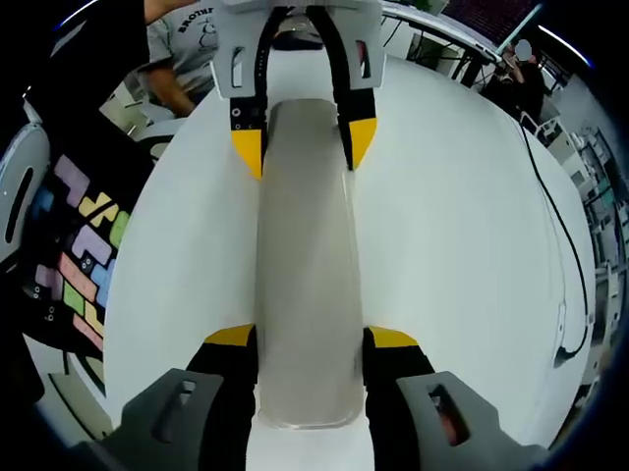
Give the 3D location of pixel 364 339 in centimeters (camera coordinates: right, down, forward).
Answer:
(2.8, 5.5, 9.7)

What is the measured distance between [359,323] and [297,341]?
0.110 feet

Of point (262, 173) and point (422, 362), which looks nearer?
point (422, 362)

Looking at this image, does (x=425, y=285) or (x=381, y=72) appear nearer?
(x=381, y=72)

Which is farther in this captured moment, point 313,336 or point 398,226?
point 398,226

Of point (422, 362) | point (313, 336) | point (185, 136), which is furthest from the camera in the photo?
point (185, 136)

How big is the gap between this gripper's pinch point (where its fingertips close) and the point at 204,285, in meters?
0.088

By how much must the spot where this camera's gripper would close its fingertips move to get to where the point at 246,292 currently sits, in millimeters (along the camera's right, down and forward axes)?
(-54, -18, 1)

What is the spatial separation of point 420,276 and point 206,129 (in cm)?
24.3

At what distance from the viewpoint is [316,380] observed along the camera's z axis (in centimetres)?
8.2

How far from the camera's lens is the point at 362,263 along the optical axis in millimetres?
137

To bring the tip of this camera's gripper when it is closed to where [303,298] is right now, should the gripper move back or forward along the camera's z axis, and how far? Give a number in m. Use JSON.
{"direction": "back", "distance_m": 0.030}

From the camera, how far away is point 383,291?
131mm

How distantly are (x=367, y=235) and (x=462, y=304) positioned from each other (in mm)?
100

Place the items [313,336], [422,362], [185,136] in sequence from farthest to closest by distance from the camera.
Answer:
[185,136] → [313,336] → [422,362]

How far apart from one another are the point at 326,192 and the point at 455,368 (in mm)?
169

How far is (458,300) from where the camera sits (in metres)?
0.128

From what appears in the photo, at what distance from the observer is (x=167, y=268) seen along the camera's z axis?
130mm

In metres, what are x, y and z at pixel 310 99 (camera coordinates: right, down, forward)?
(-0.001, -0.123, 0.158)

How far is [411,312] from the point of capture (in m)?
0.126

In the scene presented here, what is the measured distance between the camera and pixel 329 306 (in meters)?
0.098

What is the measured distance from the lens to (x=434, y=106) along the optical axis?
214 mm

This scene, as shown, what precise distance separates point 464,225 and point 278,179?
0.534 ft

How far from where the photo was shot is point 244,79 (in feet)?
0.317

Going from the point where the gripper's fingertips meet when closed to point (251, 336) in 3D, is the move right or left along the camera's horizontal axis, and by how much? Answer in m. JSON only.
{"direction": "left", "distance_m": 0.042}

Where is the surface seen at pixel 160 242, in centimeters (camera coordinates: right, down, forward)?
(-12.3, 0.6, 13.7)

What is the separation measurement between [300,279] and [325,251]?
2.0cm
